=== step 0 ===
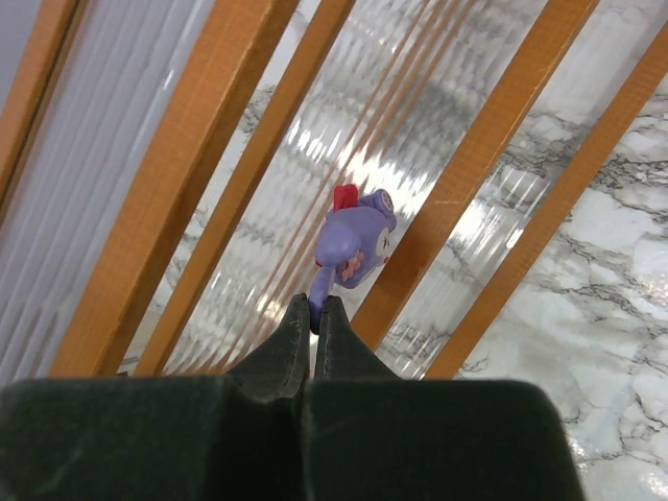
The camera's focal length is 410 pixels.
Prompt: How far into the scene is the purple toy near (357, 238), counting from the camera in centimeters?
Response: Roughly 13.9 cm

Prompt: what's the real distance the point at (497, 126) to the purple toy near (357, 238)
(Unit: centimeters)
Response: Roughly 11.5 cm

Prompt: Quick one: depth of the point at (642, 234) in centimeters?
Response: Roughly 30.7 cm

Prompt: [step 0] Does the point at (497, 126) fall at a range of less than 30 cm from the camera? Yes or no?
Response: Yes

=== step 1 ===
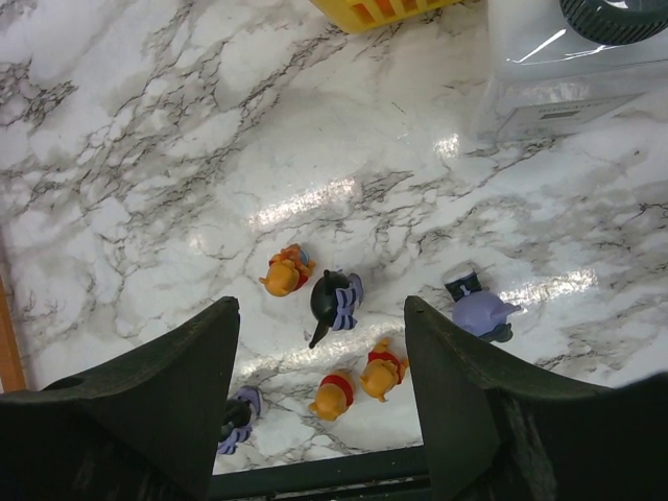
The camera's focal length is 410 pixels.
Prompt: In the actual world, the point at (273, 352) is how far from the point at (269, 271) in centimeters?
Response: Roughly 9.0 cm

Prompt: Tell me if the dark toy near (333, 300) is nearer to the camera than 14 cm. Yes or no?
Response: No

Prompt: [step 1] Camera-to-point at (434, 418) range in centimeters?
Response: Roughly 10.6 cm

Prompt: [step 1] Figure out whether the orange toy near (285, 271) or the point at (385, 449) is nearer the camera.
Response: The orange toy near (285, 271)

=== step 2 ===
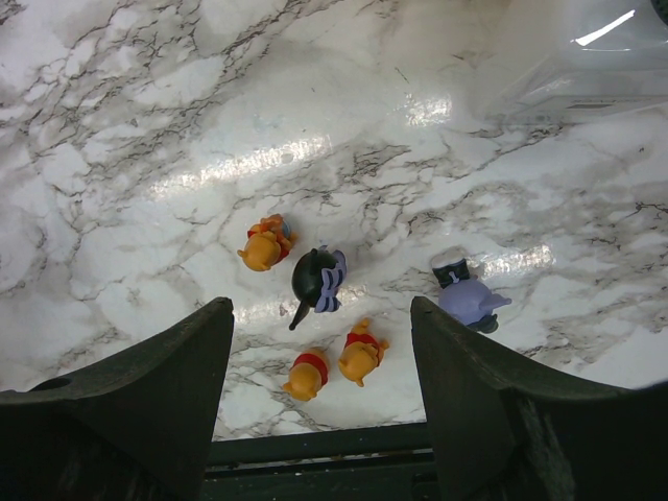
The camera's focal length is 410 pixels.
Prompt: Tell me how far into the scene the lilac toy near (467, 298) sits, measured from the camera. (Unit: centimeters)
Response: Roughly 26.2 cm

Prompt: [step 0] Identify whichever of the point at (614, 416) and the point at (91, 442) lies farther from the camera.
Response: The point at (614, 416)

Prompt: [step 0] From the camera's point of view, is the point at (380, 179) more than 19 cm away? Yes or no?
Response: Yes

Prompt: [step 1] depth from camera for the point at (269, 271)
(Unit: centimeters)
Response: Roughly 29.4 cm

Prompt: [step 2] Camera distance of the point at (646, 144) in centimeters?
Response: Roughly 25.5 cm

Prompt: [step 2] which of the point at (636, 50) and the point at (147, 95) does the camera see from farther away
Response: The point at (147, 95)

